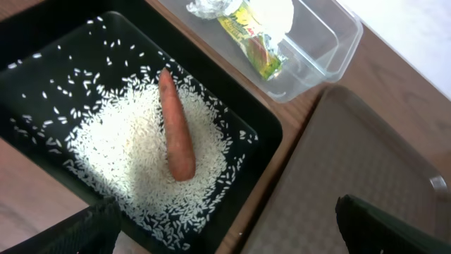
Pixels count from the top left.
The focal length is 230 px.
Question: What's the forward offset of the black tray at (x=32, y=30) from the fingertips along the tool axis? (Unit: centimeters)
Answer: 16.7 centimeters

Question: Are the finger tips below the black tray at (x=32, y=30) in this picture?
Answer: Yes

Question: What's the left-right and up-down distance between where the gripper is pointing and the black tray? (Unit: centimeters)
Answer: Left 18.9 centimeters / up 6.0 centimeters

